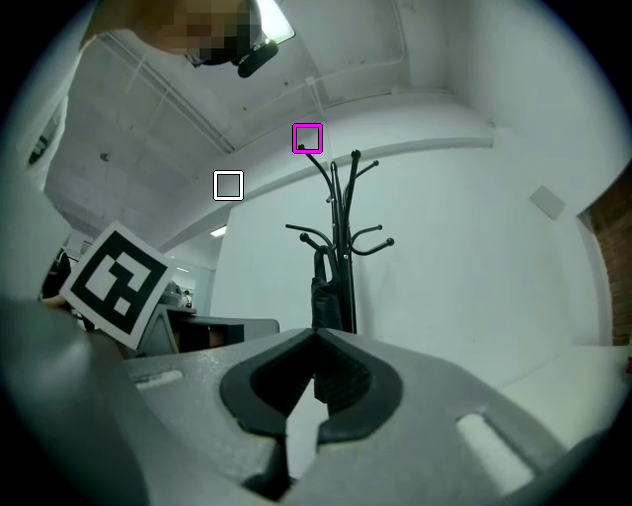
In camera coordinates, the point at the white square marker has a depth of 61.3 inches.
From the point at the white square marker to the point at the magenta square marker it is 41.8 inches.
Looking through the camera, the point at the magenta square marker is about 50.5 inches away.
